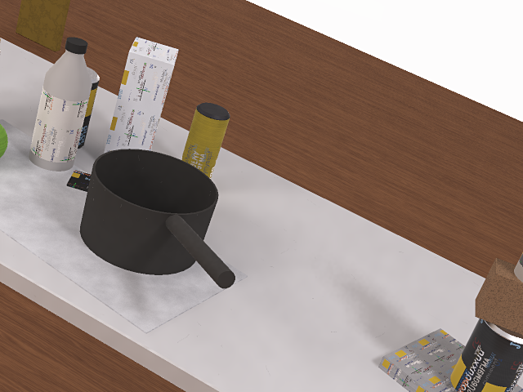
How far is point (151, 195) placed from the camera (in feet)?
4.266

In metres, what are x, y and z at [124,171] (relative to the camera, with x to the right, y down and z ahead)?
(-0.191, -0.035, 1.269)

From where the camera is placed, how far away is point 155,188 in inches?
50.99

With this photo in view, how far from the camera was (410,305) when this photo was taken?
4.293 ft

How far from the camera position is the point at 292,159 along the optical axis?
3.914m

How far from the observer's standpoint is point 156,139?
154.3 centimetres

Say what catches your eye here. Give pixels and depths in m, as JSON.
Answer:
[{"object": "can", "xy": [206, 137], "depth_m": 1.367}, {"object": "box", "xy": [141, 95], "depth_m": 1.347}]

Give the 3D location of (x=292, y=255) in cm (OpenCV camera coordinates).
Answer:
(4.6, 8.7, 133.5)

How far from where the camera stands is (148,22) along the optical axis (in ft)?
16.250

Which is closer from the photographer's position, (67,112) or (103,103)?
(67,112)

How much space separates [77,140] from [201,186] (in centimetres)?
21.4

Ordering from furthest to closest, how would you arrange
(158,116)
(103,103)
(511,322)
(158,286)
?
(103,103)
(158,116)
(158,286)
(511,322)

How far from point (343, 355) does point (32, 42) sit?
11.123 feet

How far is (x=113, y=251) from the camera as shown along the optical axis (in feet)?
3.808

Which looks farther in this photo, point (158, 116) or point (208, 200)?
point (158, 116)

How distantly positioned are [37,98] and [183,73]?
114.74 inches

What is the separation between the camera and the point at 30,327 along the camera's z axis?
2.420m

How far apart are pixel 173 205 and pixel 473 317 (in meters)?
0.469
